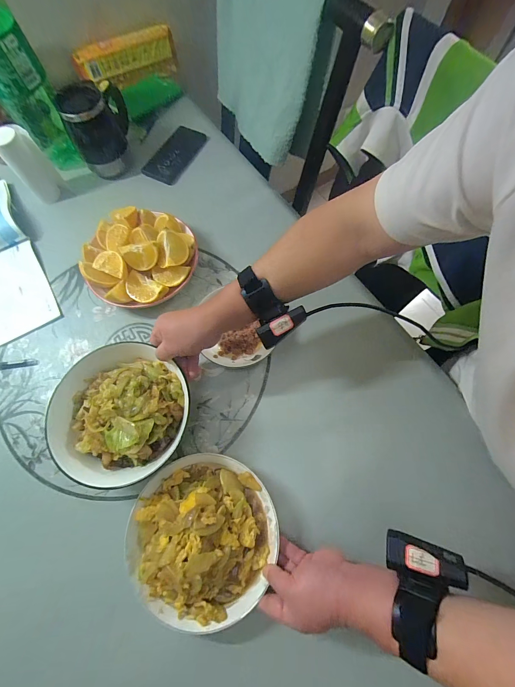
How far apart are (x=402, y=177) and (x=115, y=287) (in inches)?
17.50

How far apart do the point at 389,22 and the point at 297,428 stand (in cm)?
63.3

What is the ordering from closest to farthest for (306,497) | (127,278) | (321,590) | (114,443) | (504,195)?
(504,195) → (321,590) → (114,443) → (306,497) → (127,278)

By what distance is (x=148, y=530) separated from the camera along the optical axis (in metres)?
0.397

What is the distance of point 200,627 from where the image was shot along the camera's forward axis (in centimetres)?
35.4

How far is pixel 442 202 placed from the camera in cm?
24.3

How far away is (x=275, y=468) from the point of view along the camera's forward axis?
448 millimetres

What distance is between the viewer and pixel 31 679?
0.386 meters

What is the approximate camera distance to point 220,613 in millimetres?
360

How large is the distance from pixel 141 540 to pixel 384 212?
48.7 cm

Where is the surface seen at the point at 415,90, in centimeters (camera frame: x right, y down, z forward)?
(25.3, -40.4, 47.3)

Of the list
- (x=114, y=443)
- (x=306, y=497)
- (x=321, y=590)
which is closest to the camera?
(x=321, y=590)

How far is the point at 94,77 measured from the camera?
0.659m

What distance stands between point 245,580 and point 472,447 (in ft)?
1.207

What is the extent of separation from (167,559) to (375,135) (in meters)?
0.720

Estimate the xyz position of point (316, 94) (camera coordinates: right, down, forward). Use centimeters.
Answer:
(12.5, -52.7, 62.6)

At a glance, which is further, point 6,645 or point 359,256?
point 6,645

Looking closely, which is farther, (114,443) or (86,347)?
(86,347)

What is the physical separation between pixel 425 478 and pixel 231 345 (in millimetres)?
355

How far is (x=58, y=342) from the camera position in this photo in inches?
20.25

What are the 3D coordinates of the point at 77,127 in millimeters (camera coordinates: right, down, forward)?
(-329, -395, 541)

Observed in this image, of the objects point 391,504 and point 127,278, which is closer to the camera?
point 391,504

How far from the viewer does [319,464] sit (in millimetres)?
453
